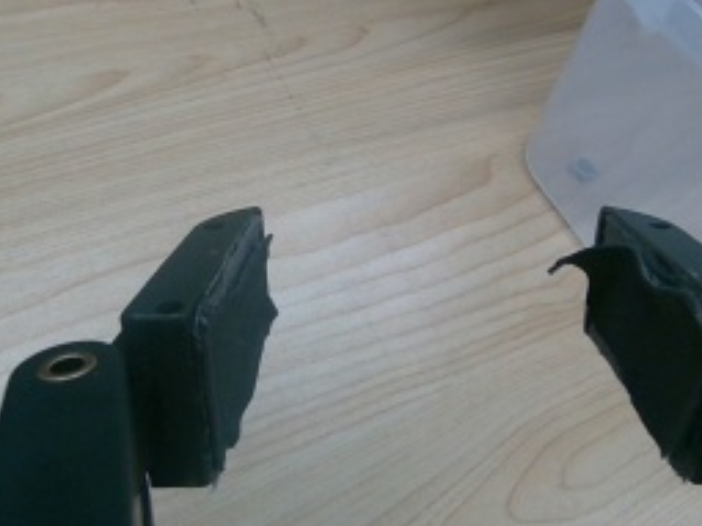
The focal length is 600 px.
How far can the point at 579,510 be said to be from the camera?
0.184 m

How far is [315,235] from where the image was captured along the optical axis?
22.7cm

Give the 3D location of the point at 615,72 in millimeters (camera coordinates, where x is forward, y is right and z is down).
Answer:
(200, 92, -66)

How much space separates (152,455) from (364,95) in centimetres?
22.0

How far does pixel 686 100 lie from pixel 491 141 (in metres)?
0.099

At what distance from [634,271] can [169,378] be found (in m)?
0.071

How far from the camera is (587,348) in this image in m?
0.216

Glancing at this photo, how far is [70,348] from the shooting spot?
76 mm

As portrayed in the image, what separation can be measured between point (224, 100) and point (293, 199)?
6.1 centimetres

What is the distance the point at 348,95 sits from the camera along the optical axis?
27.2cm

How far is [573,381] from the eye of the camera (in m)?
0.208

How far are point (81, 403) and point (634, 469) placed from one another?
0.605ft

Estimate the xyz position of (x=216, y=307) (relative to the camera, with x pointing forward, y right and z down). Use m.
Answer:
(0.081, -0.018, 0.006)

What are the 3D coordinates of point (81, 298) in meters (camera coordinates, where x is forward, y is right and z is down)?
(0.202, -0.089, 0.012)

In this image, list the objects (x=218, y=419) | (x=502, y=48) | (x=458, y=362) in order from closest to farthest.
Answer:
(x=218, y=419) < (x=458, y=362) < (x=502, y=48)

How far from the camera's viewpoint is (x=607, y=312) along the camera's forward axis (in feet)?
0.339

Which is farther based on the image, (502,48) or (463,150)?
(502,48)

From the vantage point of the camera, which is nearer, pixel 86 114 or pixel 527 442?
pixel 527 442

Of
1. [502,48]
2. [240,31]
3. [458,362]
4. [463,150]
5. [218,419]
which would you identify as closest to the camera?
[218,419]

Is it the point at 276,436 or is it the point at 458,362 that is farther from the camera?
the point at 458,362

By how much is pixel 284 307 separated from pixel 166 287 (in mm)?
127

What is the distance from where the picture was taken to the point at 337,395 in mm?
195

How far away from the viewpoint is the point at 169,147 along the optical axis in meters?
0.242
